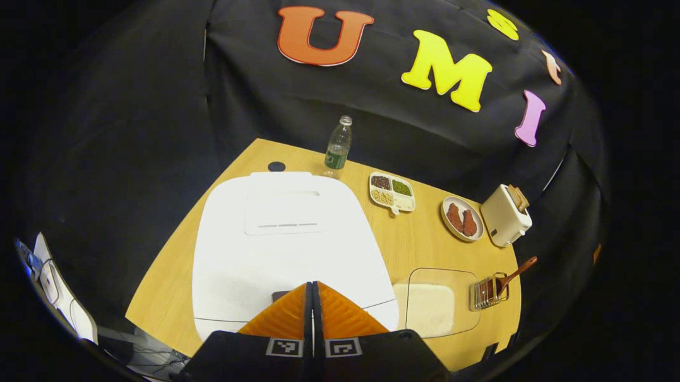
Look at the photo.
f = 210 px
For this image, determine the depth of pixel (360, 118). Answer in cm. Number only. Answer: 67.2
Checking: how far is pixel (313, 161) from my camera right now in cm? Number only. Answer: 64.0
Depth to pixel (462, 82), please. Answer in cm. Number only. Answer: 52.5
Give me the range from the camera to pixel (302, 113). Answer in cm. Number only. Answer: 66.5
How far does the camera sit from pixel (286, 154) in cm? Number only. Answer: 63.5
Depth reading at pixel (423, 66) in cm? Number only. Answer: 51.6
I'm checking: pixel (198, 118) further than 30 centimetres from the camera? Answer: Yes
